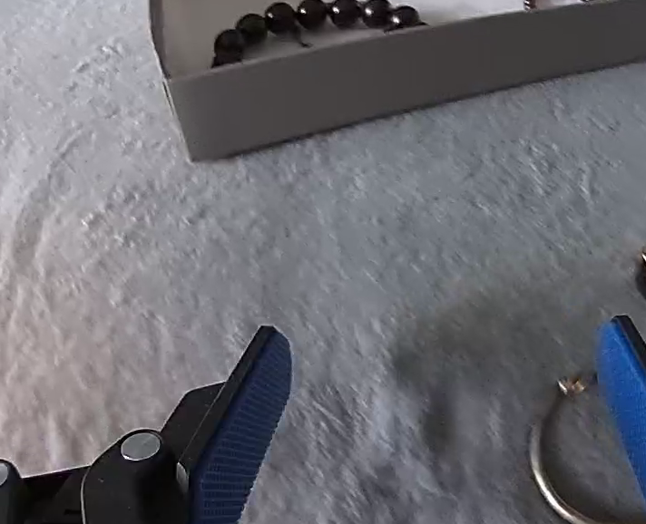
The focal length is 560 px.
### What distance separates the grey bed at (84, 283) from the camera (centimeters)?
16.7 cm

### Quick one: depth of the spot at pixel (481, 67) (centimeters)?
19.0 cm

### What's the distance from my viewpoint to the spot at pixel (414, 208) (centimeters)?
17.2 cm

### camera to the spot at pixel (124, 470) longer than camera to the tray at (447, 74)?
nope

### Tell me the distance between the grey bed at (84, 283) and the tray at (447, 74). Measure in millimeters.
143 mm

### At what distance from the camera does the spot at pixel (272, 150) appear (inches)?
7.6 in

